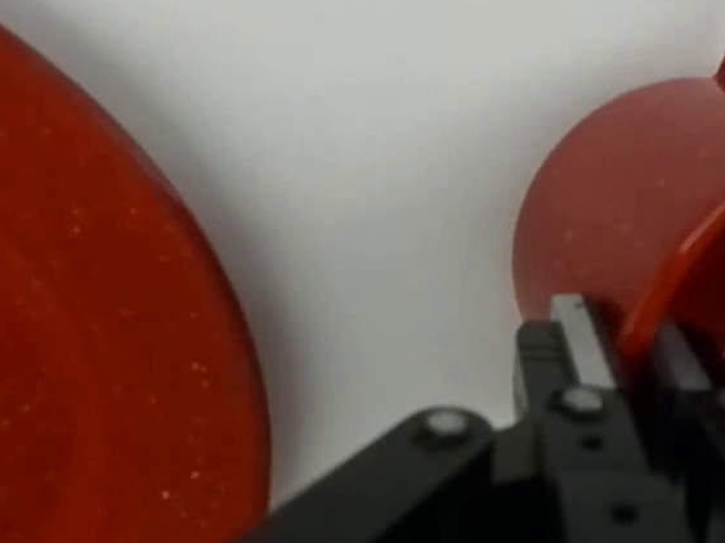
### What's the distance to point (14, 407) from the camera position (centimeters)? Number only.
24.5

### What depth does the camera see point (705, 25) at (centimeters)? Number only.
22.4

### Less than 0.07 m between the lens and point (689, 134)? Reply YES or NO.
NO

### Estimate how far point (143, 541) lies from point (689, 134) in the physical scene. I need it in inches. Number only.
6.9

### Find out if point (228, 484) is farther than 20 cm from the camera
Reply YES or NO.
YES

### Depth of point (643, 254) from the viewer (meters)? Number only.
0.149

